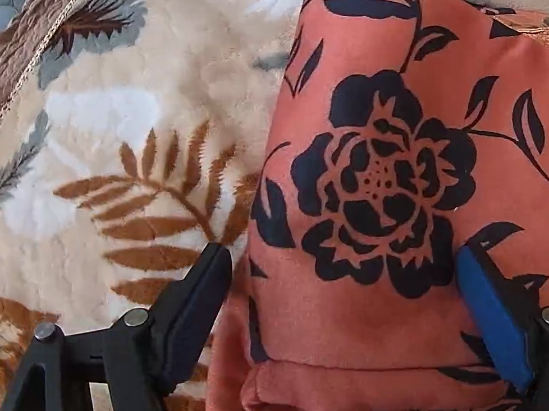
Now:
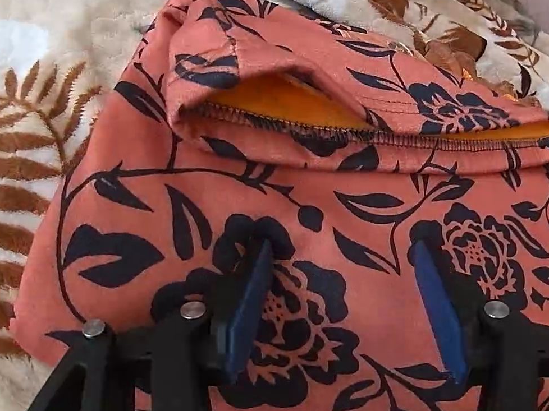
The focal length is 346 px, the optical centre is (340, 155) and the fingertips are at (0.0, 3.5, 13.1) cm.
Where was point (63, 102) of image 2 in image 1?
[195, 172]
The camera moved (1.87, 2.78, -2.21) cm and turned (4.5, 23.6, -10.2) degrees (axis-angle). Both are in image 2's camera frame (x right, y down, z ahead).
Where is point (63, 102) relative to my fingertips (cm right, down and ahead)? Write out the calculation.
Same point in image 1: (195, 172)
Lens distortion: too large to triangulate
Estimated depth ≈ 12.9 cm
Right of the camera ≈ -13.8 cm
Down from the camera ≈ -2.6 cm
Offset = (right, down, depth) − fingertips = (-13.8, -2.6, 12.9) − (0.0, 3.5, 13.1) = (-13.8, -6.1, -0.2) cm
Between the fingers? no
